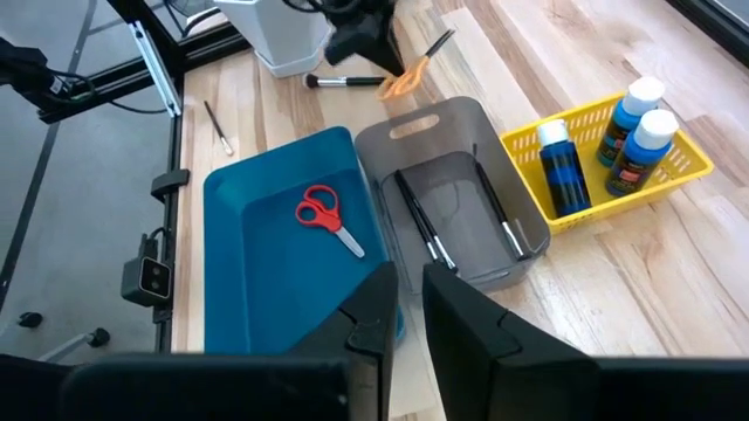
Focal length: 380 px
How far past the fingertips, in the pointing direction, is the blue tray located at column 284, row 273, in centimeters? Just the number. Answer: 29.6
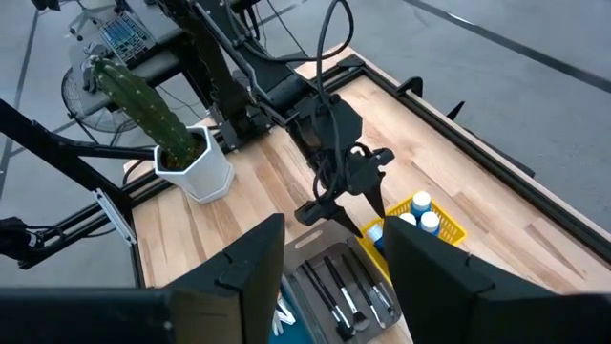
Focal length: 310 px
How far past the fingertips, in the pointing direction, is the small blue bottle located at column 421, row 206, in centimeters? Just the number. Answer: 35.8
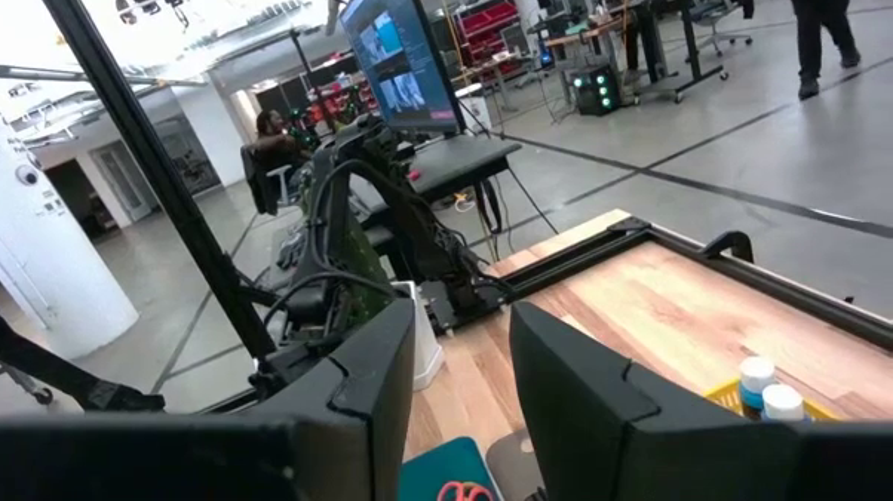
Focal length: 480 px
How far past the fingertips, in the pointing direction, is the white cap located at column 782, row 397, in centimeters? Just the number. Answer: 23.6
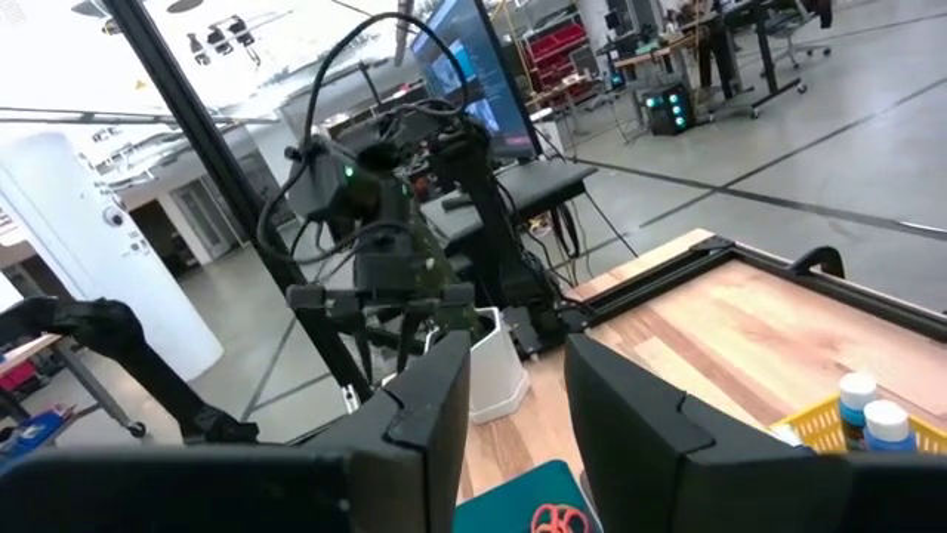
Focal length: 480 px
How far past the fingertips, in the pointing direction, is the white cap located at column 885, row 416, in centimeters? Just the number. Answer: 23.1
